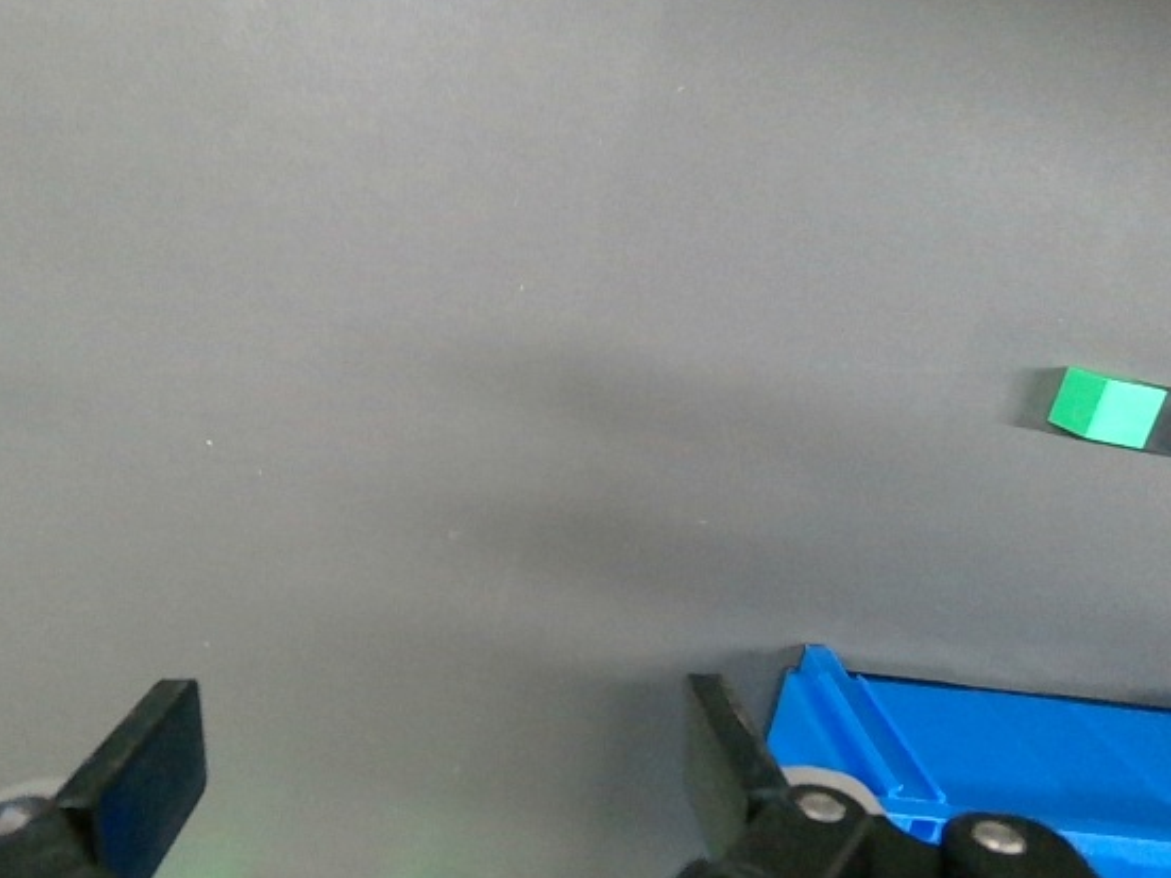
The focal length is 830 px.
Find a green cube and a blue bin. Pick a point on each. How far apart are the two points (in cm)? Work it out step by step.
Green cube: pixel (1101, 409), depth ≈ 46.8 cm
Blue bin: pixel (942, 751), depth ≈ 46.8 cm
Difference across the image ≈ 21.6 cm
Depth difference = 46.8 - 46.8 = 0.0 cm
Distance = √(difference across the image² + depth difference²) = √(21.6² + 0.0²) = 21.6 cm
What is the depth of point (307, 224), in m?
0.464
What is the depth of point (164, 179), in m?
0.458
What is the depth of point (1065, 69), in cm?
43.9
